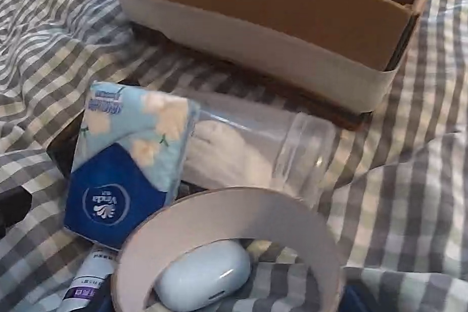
The blue label at (x=107, y=204) has a depth from the camera of 5 in.
